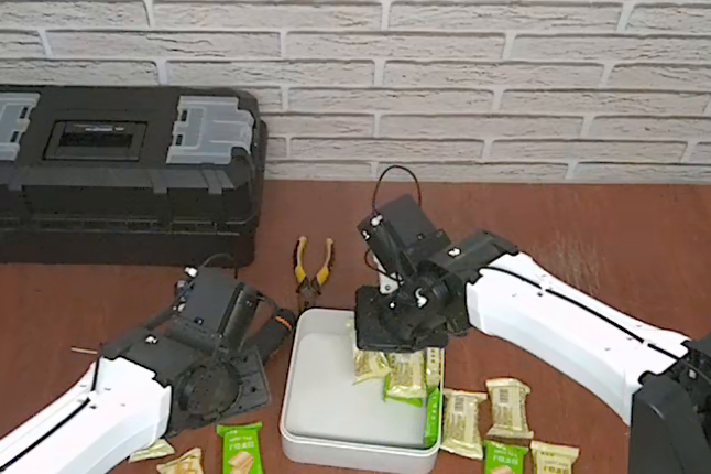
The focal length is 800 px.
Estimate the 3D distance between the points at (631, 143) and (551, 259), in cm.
23.4
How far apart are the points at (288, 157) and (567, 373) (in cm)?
70.3
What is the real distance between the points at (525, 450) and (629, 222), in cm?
43.8
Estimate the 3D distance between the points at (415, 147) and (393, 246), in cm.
47.9
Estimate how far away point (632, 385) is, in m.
0.552
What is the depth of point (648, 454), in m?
0.545
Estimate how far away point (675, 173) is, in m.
1.257
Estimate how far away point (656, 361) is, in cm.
56.4
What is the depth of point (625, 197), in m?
1.231
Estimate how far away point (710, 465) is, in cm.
54.2
